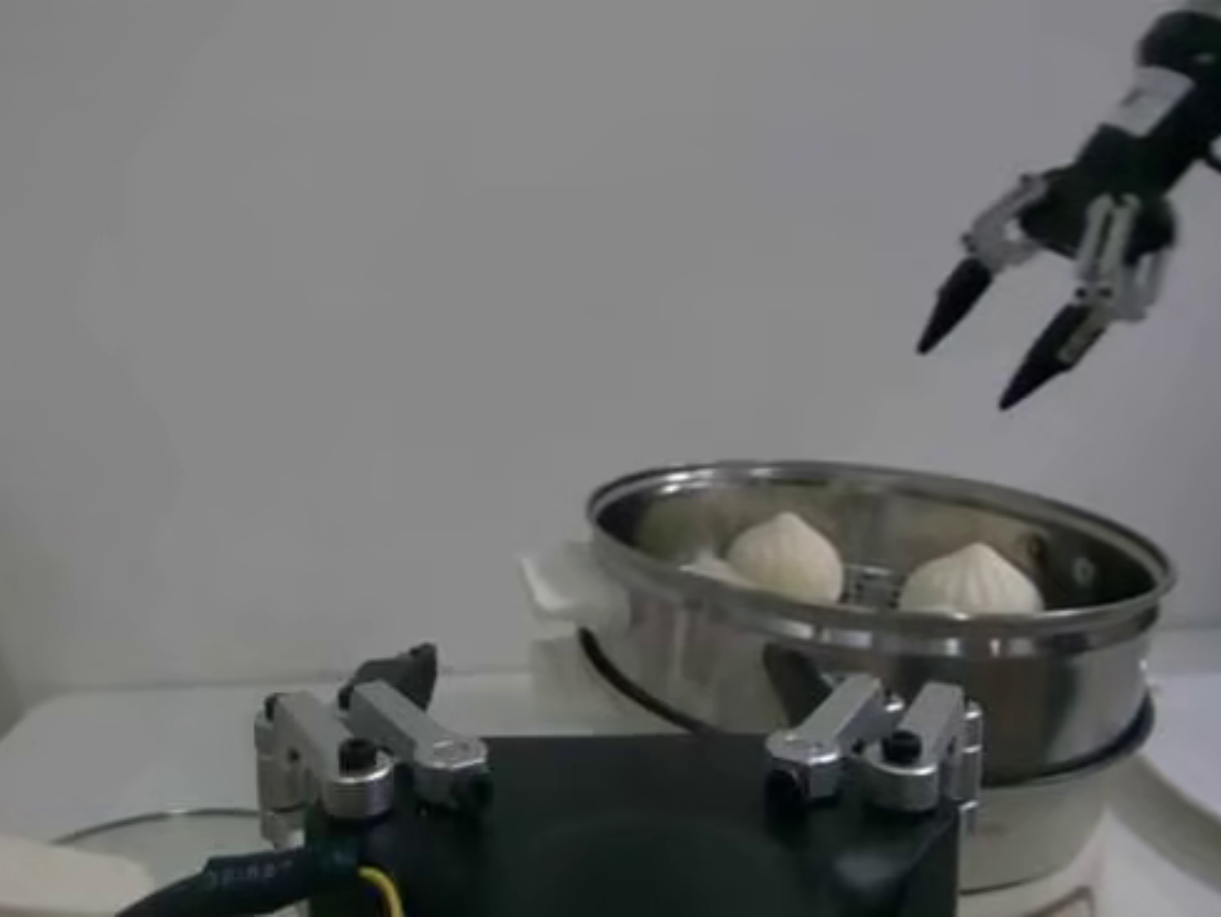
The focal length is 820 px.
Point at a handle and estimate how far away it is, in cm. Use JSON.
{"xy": [579, 599], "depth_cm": 39.7}
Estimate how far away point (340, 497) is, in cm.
69.1
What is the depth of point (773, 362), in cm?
72.7
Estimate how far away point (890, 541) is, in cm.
54.3
